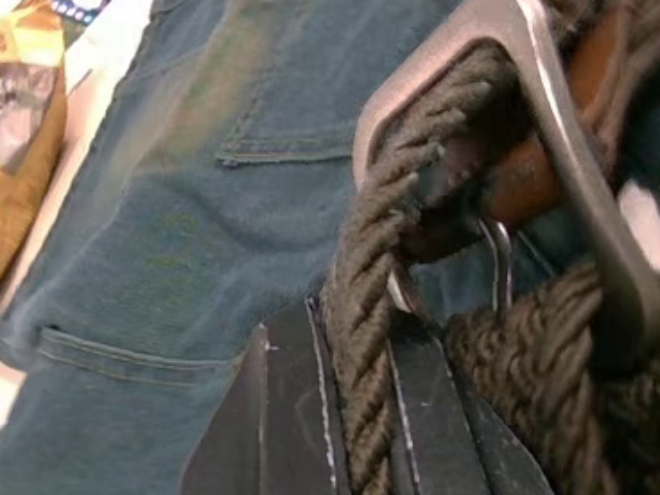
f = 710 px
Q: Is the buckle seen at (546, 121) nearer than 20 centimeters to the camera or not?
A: Yes
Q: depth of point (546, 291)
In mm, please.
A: About 83 millimeters
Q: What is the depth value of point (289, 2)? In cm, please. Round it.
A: About 31 centimeters
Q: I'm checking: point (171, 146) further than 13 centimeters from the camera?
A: Yes
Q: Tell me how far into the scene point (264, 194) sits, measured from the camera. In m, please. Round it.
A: About 0.24 meters
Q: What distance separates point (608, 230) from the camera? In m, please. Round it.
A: About 0.08 meters
